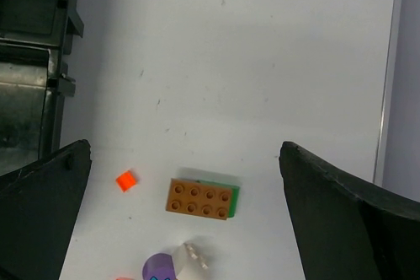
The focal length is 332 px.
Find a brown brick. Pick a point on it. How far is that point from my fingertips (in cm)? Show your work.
Where the fingertips would meet: pixel (183, 148), depth ~ 14.9 cm
Brown brick: pixel (203, 198), depth ~ 33.2 cm
Ahead = object depth - fingertip depth = 33.2 - 14.9 = 18.3 cm
Right of the fingertips ~ 1.4 cm
Down from the fingertips ~ 7.3 cm
Total distance = sqrt(ahead**2 + right**2 + down**2) = sqrt(18.3**2 + 1.4**2 + 7.3**2) = 19.8 cm
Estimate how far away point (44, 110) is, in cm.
26.1
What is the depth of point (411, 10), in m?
0.420
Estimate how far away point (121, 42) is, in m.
0.348
